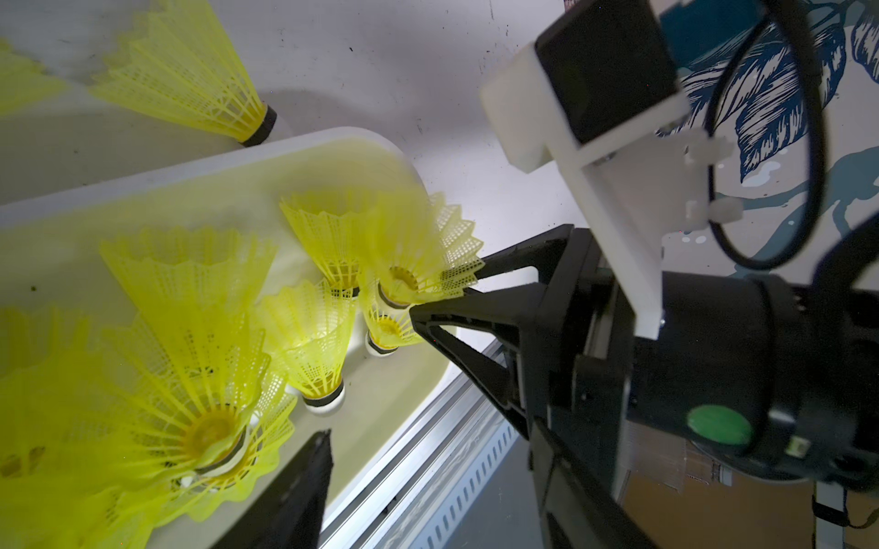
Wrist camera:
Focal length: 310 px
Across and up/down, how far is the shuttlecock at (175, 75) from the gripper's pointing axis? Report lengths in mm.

left 108 mm, up 98 mm

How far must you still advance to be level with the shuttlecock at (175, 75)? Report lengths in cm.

8.6 cm

